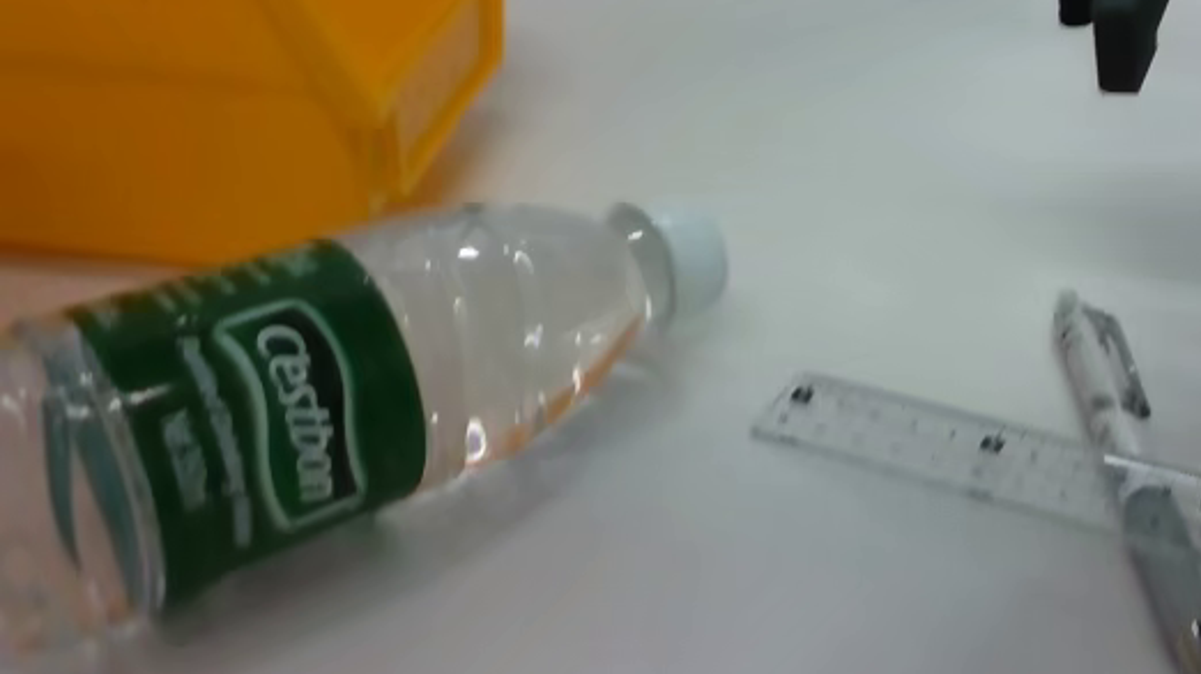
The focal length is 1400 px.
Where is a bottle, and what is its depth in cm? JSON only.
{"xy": [201, 422], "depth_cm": 25.4}
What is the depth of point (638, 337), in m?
0.34
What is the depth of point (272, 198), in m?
0.38
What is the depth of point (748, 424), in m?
0.35
